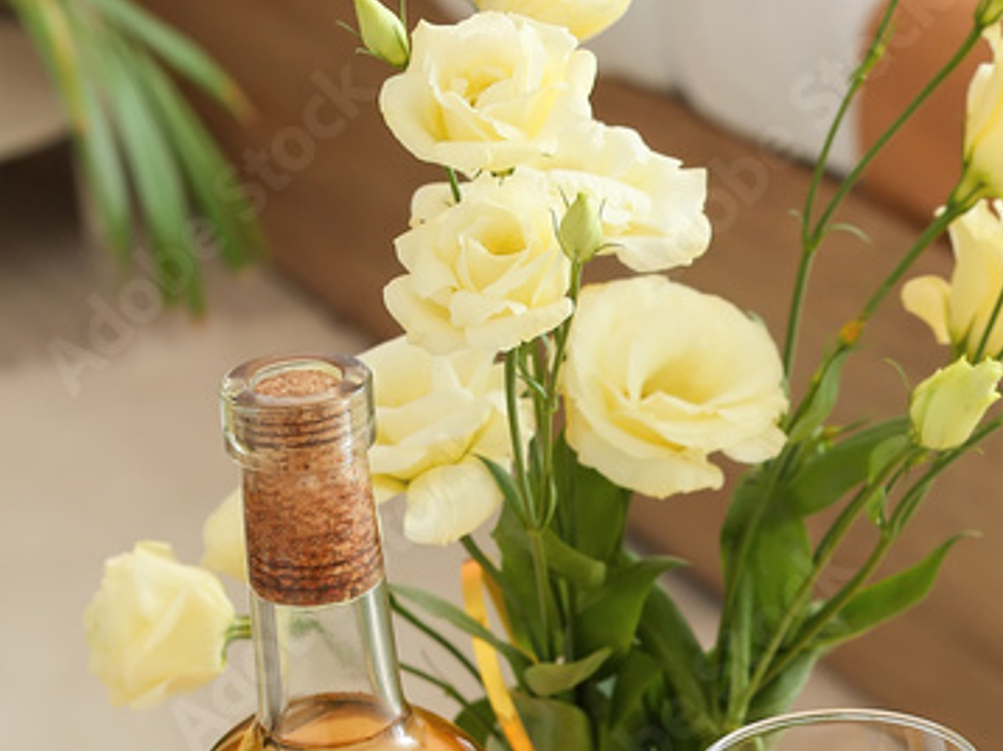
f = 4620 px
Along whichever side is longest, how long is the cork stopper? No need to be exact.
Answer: 53 millimeters
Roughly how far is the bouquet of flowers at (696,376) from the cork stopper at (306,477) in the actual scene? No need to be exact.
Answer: 109 millimeters
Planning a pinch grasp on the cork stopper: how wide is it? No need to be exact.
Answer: 26 millimeters
